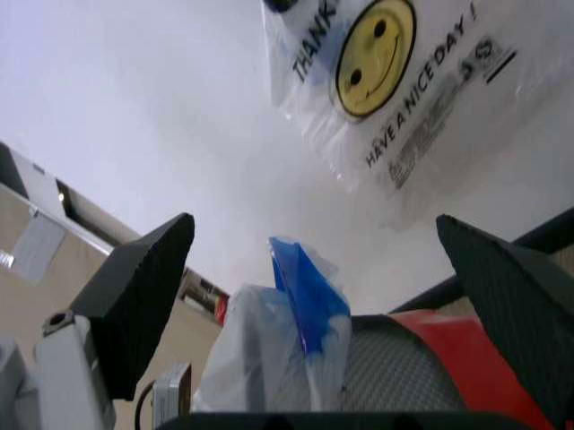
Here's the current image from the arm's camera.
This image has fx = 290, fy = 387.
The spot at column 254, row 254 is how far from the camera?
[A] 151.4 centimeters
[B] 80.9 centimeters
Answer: B
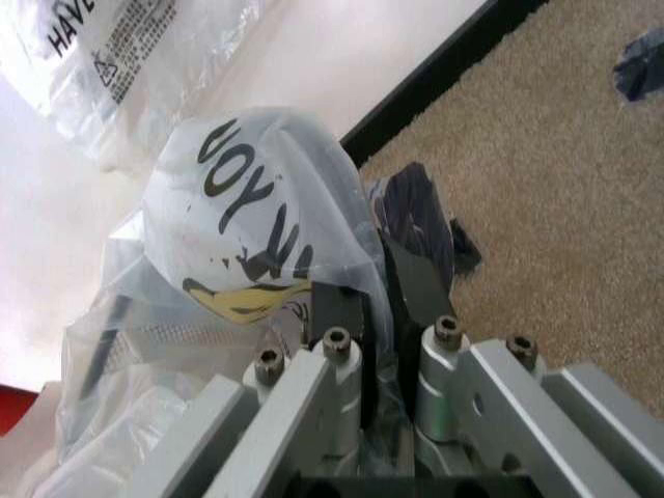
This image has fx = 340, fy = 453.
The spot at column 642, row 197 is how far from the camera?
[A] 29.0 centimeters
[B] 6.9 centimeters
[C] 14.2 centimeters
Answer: A
